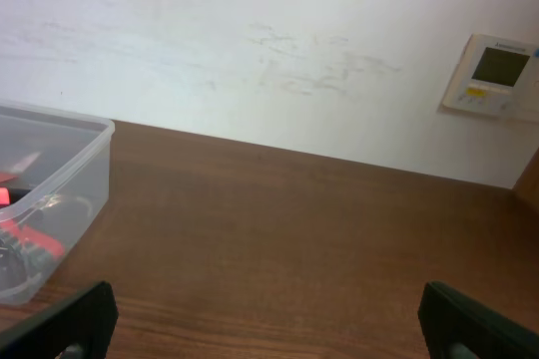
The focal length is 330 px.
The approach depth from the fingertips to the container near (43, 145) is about 27.2 cm.
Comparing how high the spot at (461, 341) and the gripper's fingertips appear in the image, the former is lower.
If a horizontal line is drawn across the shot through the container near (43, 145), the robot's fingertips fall below it.
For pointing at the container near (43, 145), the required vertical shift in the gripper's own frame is down.
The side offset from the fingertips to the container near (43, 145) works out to 25.3 cm to the left.
